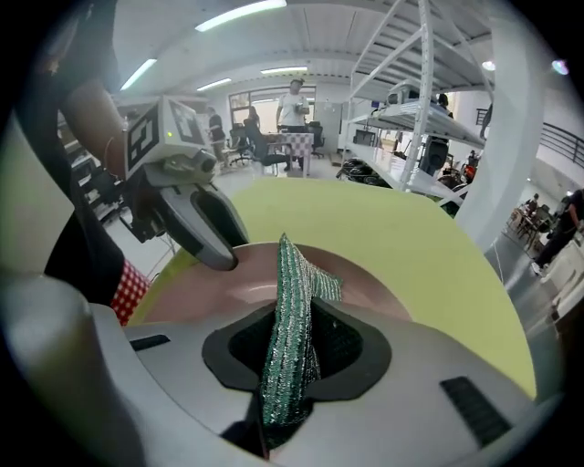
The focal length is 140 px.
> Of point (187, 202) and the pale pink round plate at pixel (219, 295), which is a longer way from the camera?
the pale pink round plate at pixel (219, 295)
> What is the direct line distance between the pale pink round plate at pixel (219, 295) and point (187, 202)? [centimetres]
Approximately 10.8 cm.
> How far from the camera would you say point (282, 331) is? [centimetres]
The depth is 7.0 cm.
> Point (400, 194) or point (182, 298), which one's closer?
It looks like point (182, 298) is nearer.
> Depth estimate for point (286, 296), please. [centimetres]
Roughly 8.8 cm from the viewpoint.
